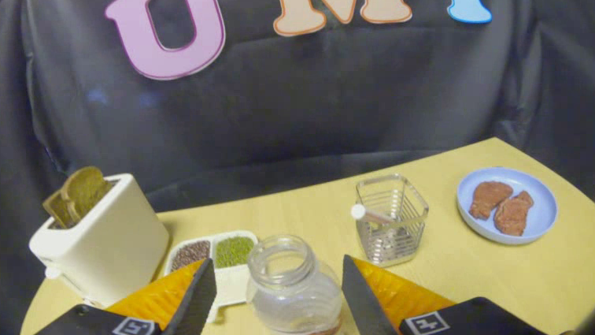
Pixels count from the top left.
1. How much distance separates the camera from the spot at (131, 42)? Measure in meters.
0.413
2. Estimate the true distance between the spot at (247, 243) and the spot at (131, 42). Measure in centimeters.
53.0
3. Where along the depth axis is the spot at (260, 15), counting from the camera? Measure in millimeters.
435
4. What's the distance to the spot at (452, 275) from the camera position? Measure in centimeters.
25.0
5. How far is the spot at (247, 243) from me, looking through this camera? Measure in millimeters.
347
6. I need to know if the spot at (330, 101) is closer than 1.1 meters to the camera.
yes
